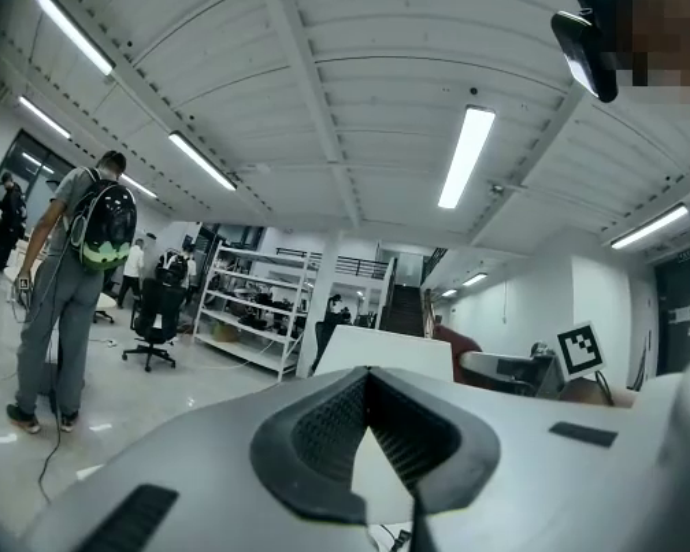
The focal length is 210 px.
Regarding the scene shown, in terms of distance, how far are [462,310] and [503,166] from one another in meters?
4.81

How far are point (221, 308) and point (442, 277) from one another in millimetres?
5117

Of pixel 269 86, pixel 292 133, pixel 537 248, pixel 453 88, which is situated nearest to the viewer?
pixel 453 88

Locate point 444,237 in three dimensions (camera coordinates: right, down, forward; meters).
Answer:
(1.684, -0.652, 3.234)

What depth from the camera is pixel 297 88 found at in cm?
143.2

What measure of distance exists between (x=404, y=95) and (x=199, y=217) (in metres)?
5.03

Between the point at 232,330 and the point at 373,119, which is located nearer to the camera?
the point at 373,119

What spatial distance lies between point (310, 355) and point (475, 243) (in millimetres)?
3230

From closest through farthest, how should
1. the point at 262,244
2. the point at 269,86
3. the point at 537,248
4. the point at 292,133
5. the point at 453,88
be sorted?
the point at 453,88
the point at 269,86
the point at 292,133
the point at 537,248
the point at 262,244

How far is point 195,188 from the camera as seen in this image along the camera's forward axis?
3.57 meters

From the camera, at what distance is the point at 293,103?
1602 millimetres

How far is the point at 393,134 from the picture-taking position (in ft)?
5.70

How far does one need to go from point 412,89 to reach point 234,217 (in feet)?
13.84

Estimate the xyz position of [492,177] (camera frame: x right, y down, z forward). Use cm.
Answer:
(161.5, -109.5, 181.6)

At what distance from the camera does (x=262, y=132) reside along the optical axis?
6.644 ft

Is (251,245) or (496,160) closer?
(496,160)

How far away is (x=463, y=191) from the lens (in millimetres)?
1662

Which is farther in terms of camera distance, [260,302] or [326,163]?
[260,302]

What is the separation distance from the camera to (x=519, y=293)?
3.00 meters

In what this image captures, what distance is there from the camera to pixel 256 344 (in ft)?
12.22

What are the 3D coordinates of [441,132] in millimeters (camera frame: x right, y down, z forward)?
(868, -1329, 1532)

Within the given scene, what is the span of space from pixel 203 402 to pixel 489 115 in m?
3.30

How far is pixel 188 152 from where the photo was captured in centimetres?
192.6
